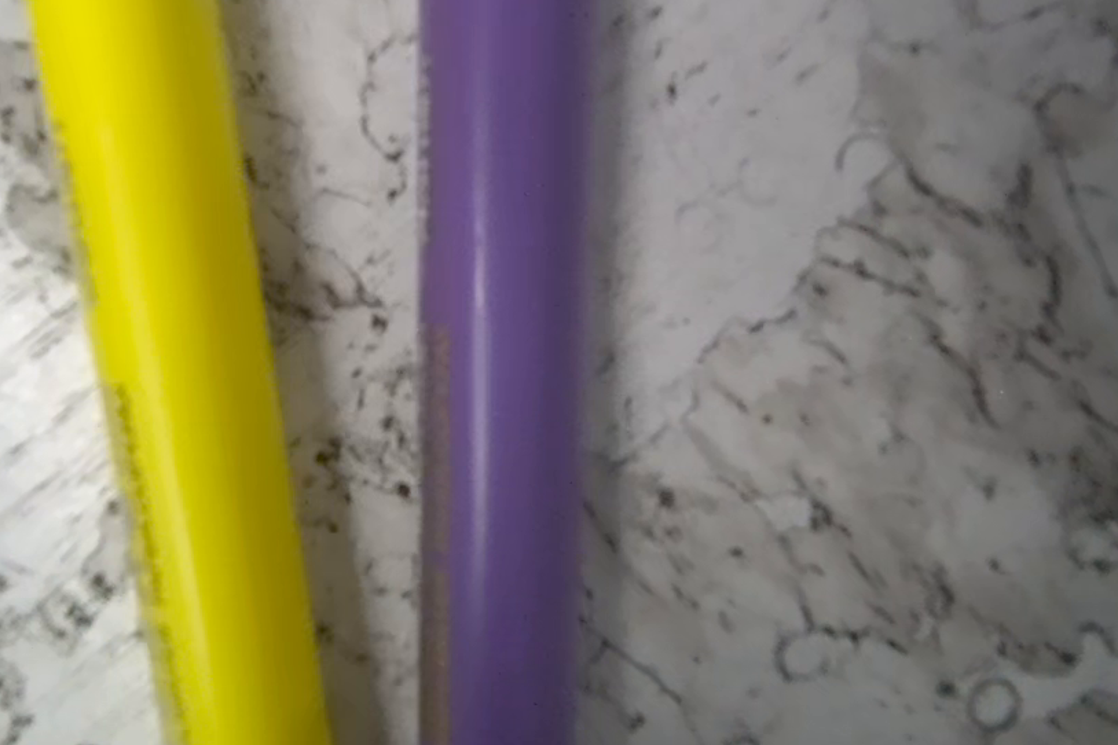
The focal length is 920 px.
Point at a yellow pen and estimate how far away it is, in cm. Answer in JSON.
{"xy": [172, 458], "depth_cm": 7.9}
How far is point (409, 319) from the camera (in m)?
0.091
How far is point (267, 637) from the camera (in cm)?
8.3
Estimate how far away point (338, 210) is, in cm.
8.9
